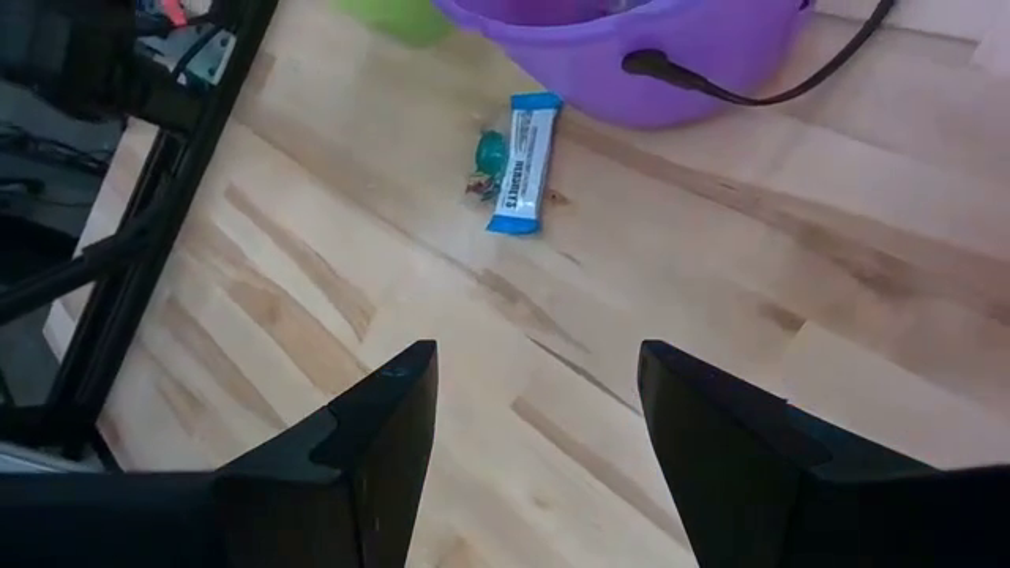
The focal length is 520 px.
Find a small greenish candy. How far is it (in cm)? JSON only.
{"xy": [493, 153], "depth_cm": 34.0}
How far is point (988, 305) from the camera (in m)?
0.216
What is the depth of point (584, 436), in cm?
29.5
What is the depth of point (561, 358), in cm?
30.8
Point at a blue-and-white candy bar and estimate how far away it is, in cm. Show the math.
Pixel: (524, 183)
Edges: (513, 234), (537, 94)
Size in pixels = √((537 − 513)² + (234 − 94)²) = 142 px
Actual size ≈ 9.1 cm
Distance = focal length × actual size / size in pixels = 520 × 9.1 / 142 = 33.3 cm
